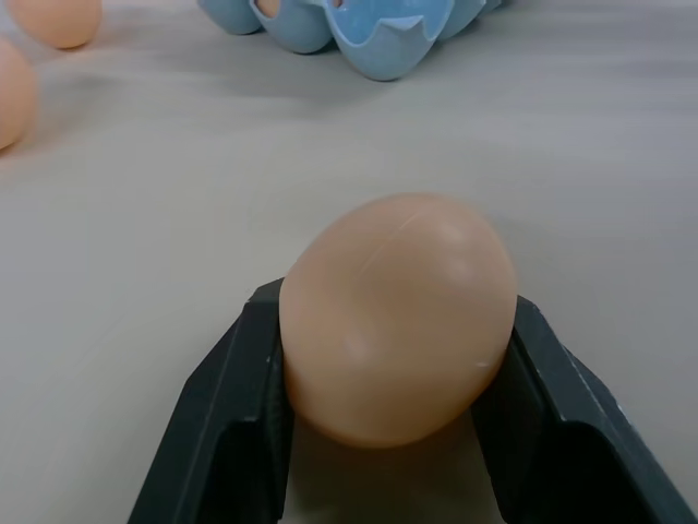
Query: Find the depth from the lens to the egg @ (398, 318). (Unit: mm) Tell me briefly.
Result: 64 mm from the camera.
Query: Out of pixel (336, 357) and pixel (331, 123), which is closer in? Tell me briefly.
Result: It's pixel (336, 357).
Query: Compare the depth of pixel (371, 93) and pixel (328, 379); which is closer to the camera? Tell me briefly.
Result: Pixel (328, 379) is nearer the lens.
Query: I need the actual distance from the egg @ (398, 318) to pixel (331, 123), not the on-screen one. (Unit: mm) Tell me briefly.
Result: It's about 115 mm.
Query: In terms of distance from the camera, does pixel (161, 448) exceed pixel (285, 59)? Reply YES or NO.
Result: NO
